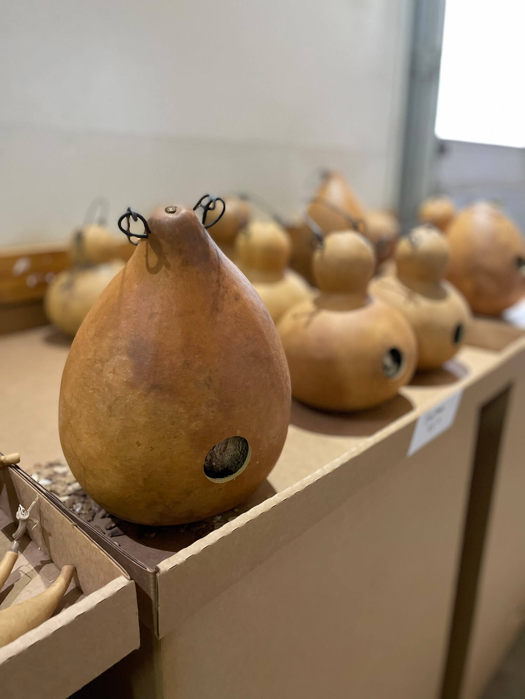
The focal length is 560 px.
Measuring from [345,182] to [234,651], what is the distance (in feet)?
3.58

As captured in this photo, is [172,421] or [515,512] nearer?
[172,421]

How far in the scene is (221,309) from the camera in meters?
0.50

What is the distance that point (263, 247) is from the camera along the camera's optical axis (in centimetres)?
97

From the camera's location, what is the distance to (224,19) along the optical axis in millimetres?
1295

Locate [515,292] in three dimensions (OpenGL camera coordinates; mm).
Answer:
(551, 124, -1223)

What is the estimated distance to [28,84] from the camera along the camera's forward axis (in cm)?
103

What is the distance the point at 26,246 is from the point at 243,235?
44 centimetres

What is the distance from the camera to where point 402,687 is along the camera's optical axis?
101cm

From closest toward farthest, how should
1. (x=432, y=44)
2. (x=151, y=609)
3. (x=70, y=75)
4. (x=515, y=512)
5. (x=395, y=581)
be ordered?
(x=151, y=609), (x=395, y=581), (x=70, y=75), (x=515, y=512), (x=432, y=44)

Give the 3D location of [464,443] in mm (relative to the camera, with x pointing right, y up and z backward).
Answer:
(360, -167, -1000)

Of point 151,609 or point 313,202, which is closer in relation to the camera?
point 151,609

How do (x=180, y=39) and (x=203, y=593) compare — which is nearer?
(x=203, y=593)

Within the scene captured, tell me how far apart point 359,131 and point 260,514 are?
1.55 metres

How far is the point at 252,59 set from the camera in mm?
1388

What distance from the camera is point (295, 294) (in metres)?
1.01

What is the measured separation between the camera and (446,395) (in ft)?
2.77

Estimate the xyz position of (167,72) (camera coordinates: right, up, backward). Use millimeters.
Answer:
(-207, 603, -1222)

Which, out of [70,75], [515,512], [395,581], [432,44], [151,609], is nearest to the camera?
[151,609]

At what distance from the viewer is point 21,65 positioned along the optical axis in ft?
3.31

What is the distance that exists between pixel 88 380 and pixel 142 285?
98 mm

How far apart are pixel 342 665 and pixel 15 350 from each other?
0.76 meters

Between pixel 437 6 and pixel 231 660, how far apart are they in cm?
196
